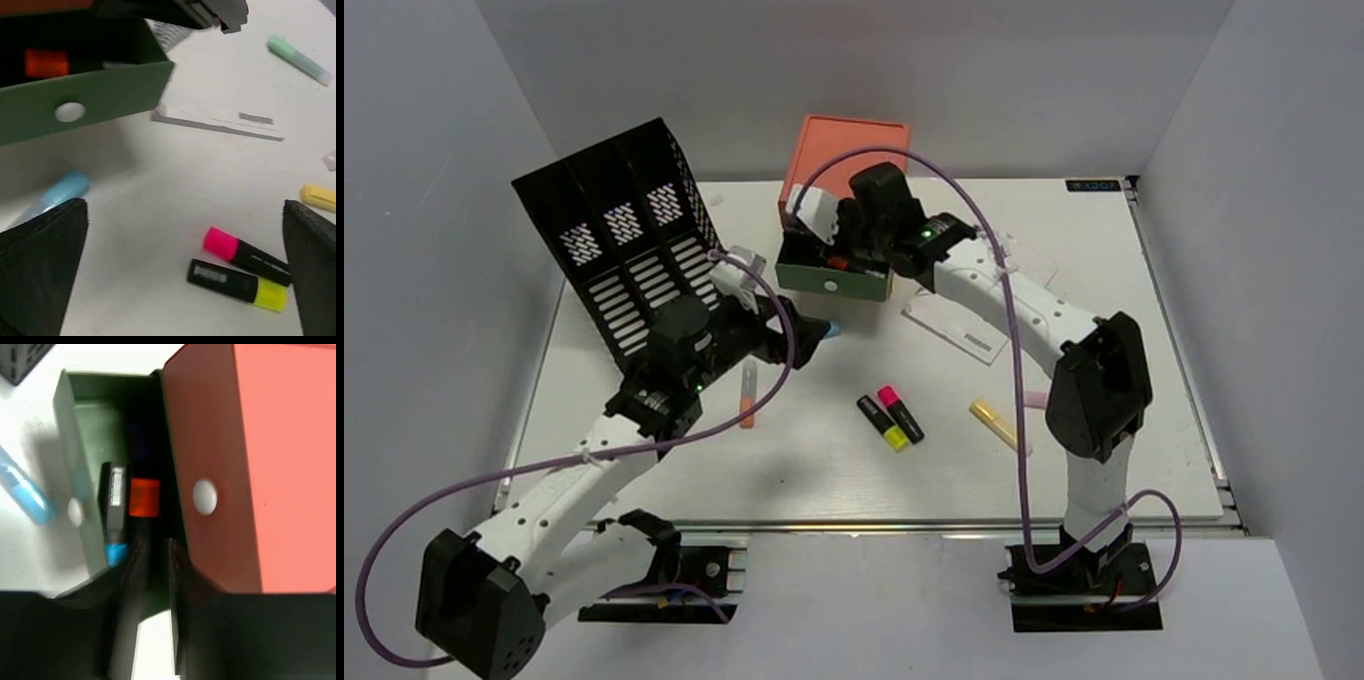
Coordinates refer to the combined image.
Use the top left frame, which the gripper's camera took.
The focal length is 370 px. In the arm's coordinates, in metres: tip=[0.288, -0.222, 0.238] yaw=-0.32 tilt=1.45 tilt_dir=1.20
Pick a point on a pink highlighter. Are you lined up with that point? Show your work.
Pink highlighter: pixel (245, 255)
Going straight down, the gripper lands at: (111, 309)
Error right in the picture ≈ 0.130 m
Error up in the picture ≈ 0.059 m
Picture right, in the arm's axes = (cos(yaw), sin(yaw)) = (cos(-0.32), sin(-0.32)) = (0.949, -0.315)
Picture up, in the arm's axes = (-sin(yaw), cos(yaw)) = (0.315, 0.949)
Move = error right × picture right + error up × picture up = 0.130 × (0.949, -0.315) + 0.059 × (0.315, 0.949) = (0.142, 0.015) m
New position = tip + move = (0.288, -0.222) + (0.142, 0.015) = (0.430, -0.207) m
Distance to move = √(0.142² + 0.015²) = 0.143 m
Lined up (within 0.02 m)? 0.143 ≥ 0.02, so no
